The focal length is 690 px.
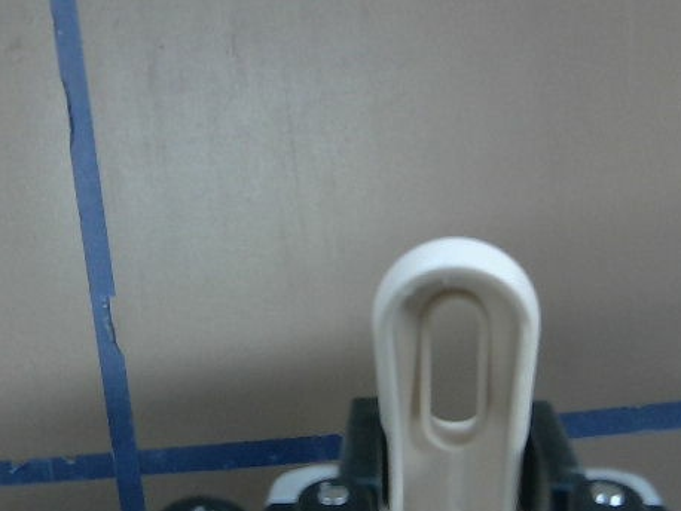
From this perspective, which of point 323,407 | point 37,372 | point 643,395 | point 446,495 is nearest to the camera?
point 446,495

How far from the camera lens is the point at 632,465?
0.227m

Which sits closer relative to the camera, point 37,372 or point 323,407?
point 323,407

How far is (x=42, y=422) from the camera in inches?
10.54

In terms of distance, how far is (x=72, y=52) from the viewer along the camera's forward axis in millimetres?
269

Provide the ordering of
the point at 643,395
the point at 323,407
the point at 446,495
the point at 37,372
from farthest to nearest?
the point at 37,372, the point at 323,407, the point at 643,395, the point at 446,495

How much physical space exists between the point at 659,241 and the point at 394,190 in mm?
93

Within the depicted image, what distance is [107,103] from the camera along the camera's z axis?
0.871 feet

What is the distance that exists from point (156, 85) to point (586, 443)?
20.1cm

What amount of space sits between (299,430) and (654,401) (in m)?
0.125

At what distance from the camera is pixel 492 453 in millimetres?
144

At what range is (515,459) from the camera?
5.37 inches

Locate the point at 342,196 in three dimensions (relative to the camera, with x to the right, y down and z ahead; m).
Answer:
(0.001, -0.021, 0.247)

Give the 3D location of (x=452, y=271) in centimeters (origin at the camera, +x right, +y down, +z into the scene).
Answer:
(2.1, 0.3, 13.0)

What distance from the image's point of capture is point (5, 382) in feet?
0.889

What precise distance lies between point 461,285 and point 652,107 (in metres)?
0.137

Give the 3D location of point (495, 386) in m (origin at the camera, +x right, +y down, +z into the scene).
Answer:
(0.032, 0.028, 0.141)

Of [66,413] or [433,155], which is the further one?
[66,413]

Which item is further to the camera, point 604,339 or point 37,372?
point 37,372

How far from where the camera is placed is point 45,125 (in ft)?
0.886

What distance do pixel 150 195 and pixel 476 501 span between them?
0.552ft

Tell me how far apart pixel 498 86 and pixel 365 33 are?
51mm

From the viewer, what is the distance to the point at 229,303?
0.255 metres
